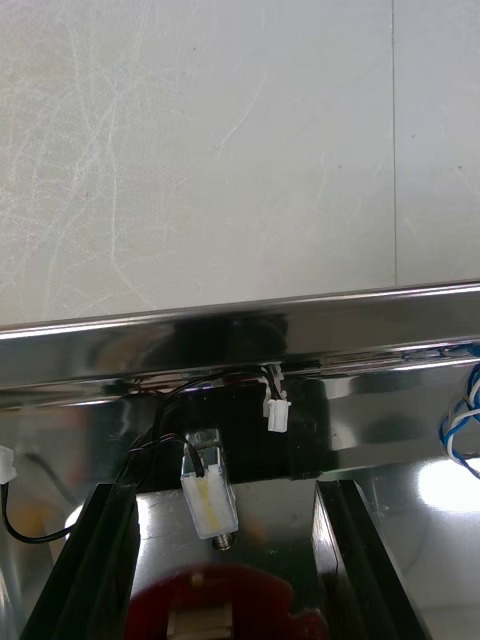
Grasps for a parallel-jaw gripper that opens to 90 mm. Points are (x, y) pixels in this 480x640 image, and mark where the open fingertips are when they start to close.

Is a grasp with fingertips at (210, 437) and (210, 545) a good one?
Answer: No

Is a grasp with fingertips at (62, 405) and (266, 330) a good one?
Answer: No

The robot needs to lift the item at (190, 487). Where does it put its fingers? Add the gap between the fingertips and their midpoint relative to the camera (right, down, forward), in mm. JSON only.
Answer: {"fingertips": [[150, 505], [269, 480]], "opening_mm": 35, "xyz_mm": [-6, 53, 113]}

